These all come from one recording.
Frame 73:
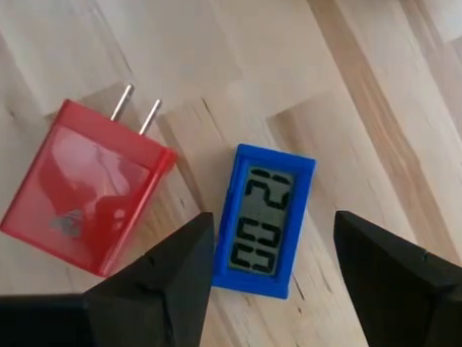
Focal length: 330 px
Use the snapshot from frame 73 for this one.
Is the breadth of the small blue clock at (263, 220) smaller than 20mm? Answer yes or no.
No
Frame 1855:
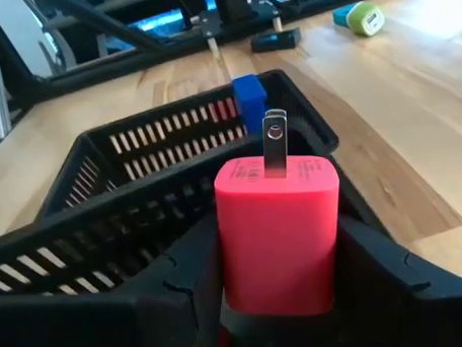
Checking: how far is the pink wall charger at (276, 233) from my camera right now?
80mm
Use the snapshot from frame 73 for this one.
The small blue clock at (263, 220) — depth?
134mm
